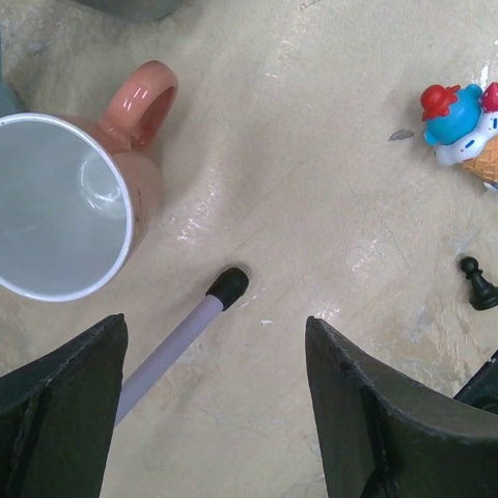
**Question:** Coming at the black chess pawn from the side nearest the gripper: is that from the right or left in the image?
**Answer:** left

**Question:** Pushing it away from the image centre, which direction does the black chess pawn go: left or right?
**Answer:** right

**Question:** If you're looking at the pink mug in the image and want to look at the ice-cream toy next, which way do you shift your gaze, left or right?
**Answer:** right

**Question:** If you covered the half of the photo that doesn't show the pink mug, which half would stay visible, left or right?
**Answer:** left

